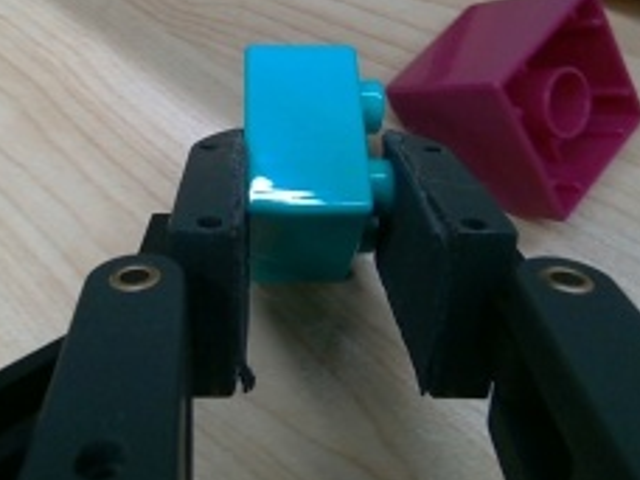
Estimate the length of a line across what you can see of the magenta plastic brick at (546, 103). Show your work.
True size ≈ 4.1 cm
Opposite edges: (460, 17), (607, 164)
Size in pixels = sqrt((607 - 460)^2 + (164 - 17)^2) = 208 px
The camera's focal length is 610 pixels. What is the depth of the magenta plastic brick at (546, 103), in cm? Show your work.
Distance from the camera = focal length * true size / size in pixels = 610 * 4.1 / 208 = 12.0 cm
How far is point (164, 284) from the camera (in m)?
0.069
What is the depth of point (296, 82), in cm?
9.8
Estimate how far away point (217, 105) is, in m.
0.141
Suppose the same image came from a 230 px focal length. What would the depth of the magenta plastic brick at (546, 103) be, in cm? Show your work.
Distance from the camera = focal length * true size / size in pixels = 230 * 4.1 / 208 = 4.5 cm
